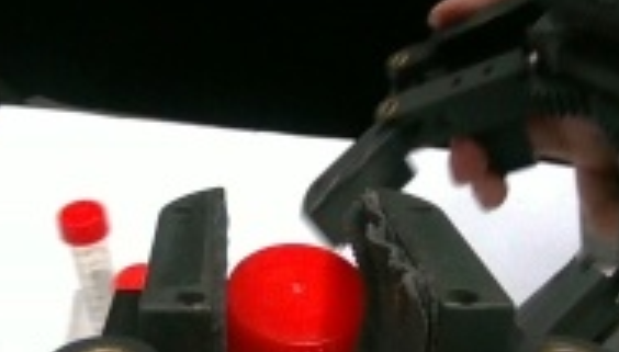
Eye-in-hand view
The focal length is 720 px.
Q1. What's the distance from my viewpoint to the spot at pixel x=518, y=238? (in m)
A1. 0.480 m

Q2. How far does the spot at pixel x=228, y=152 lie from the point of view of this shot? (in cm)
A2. 57.2 cm

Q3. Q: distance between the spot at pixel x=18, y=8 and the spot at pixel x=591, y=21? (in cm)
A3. 127.3 cm

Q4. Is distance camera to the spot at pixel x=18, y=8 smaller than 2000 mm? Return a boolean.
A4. true

